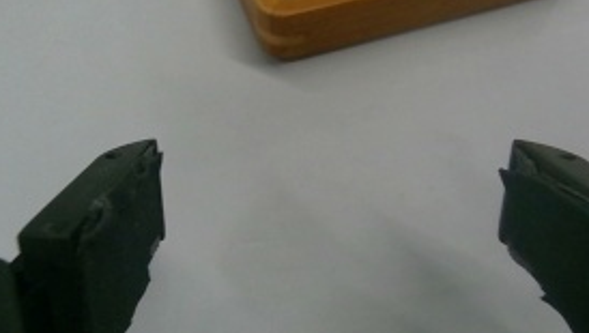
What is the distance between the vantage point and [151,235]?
0.090 metres

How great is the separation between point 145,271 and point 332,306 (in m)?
0.052

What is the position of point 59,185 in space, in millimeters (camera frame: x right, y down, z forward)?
(-68, 6, 134)

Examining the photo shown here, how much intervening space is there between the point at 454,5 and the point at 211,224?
4.31 inches

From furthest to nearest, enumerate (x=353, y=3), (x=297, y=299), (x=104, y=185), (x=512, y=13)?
1. (x=512, y=13)
2. (x=353, y=3)
3. (x=297, y=299)
4. (x=104, y=185)

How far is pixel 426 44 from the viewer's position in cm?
16.1

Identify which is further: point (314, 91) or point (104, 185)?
point (314, 91)

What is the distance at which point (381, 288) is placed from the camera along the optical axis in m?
0.121

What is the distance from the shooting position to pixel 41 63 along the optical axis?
0.155 meters

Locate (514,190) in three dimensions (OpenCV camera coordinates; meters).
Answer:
(0.042, 0.004, 0.090)

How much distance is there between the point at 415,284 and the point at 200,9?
0.118 metres

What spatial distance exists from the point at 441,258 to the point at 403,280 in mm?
12

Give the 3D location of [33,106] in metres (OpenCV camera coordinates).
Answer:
(-0.084, -0.019, 0.147)

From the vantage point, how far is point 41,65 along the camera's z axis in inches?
6.10

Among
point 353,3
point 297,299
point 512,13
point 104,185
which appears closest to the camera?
point 104,185

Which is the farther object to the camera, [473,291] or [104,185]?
[473,291]

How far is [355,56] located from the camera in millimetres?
157

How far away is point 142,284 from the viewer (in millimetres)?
85

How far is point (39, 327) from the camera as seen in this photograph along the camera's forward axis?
0.217ft

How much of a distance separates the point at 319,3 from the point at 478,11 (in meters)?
0.065

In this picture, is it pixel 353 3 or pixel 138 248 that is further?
pixel 353 3

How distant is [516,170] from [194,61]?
0.107 metres

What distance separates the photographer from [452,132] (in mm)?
144
